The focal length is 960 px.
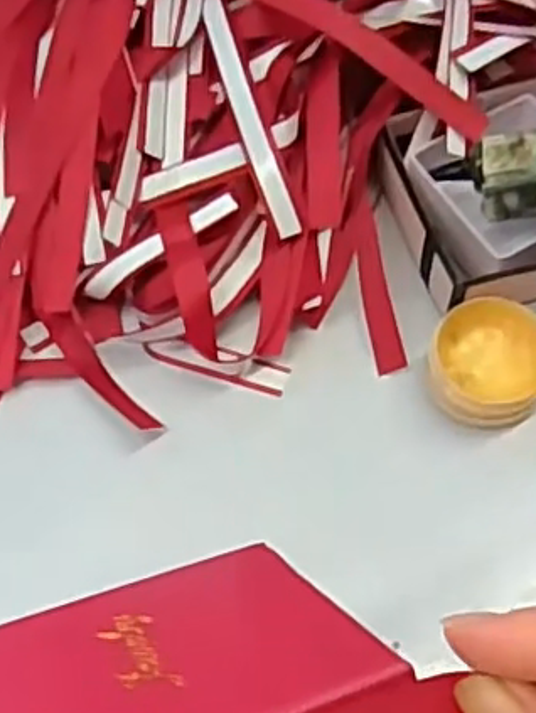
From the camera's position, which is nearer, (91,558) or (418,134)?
(91,558)

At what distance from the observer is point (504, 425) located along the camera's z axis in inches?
17.29

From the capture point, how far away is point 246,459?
43.2cm

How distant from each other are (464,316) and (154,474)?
0.158m

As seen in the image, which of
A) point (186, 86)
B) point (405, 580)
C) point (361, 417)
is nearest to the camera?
point (405, 580)

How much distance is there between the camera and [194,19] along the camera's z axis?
503 mm

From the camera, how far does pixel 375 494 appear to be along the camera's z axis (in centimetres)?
42.3

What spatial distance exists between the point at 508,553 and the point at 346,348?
12.4cm

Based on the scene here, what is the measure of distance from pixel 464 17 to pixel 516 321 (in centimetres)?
15.9

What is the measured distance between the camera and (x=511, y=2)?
1.681 feet

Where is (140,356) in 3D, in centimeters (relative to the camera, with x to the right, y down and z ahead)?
(-6.0, 0.0, 46.0)

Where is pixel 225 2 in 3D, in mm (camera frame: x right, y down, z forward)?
(-21, -171, 497)

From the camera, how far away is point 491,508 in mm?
418

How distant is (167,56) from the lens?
0.486m

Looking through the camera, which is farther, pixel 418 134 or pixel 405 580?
pixel 418 134

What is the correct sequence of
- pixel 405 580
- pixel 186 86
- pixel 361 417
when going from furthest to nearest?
pixel 186 86, pixel 361 417, pixel 405 580

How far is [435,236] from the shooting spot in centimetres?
46.1

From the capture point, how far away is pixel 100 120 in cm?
47.7

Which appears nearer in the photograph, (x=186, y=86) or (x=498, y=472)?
(x=498, y=472)

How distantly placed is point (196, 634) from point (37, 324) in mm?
289

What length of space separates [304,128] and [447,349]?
0.417 feet

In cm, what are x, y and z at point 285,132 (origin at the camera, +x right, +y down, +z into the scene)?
(0.8, -10.1, 45.9)

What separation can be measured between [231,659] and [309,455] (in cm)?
23.4
